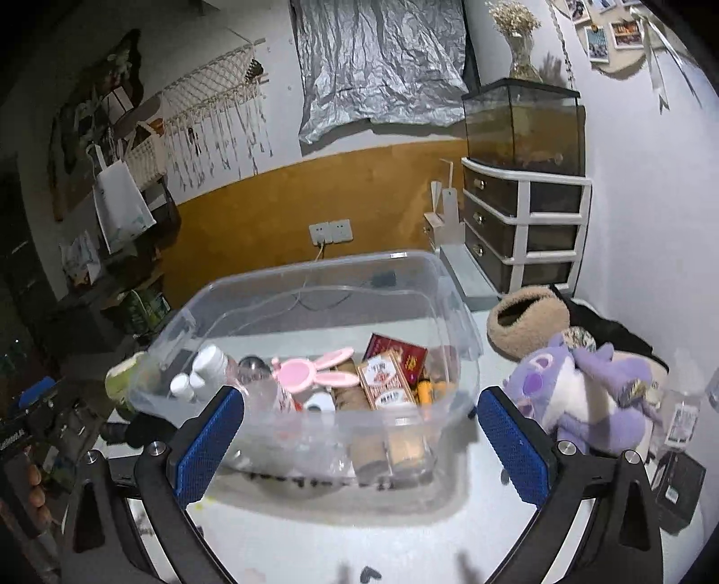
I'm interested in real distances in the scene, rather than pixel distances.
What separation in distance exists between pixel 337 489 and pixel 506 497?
0.722 feet

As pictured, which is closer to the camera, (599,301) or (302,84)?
(599,301)

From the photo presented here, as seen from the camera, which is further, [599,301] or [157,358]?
[599,301]

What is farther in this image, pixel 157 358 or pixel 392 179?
pixel 392 179

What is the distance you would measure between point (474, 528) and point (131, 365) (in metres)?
0.675

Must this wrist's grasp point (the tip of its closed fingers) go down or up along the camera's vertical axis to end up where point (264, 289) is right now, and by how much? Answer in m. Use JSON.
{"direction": "up", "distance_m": 0.068}

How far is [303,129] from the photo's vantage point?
0.845 m

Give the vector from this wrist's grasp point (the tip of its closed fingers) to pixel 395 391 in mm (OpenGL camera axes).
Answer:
(42, -70, -220)

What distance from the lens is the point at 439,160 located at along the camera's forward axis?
88.7 cm

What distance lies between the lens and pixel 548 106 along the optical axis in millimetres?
336

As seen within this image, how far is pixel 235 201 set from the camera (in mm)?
1016

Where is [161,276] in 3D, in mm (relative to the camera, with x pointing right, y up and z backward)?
(-1095, 175, -1221)

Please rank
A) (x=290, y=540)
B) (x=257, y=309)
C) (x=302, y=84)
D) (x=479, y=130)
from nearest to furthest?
(x=290, y=540)
(x=257, y=309)
(x=479, y=130)
(x=302, y=84)

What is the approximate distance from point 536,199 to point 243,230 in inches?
42.49

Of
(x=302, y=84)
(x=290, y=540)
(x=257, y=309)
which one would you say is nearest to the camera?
(x=290, y=540)

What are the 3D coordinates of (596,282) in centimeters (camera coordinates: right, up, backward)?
(52.9, 6.0, -45.8)

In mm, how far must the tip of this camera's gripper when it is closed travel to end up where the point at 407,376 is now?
258

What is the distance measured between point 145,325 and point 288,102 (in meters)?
1.278

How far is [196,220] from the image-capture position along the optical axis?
105.9 centimetres

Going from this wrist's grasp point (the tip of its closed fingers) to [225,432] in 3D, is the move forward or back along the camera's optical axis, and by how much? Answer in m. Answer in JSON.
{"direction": "back", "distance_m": 0.044}

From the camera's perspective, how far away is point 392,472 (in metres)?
0.302

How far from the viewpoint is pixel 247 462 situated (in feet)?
1.014

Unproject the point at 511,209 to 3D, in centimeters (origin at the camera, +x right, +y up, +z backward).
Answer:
(29.6, 19.8, -47.1)

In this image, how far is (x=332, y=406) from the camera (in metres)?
0.386

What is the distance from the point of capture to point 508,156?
0.432m

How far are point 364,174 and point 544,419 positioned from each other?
95.2 cm

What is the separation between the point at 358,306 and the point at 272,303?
141 millimetres
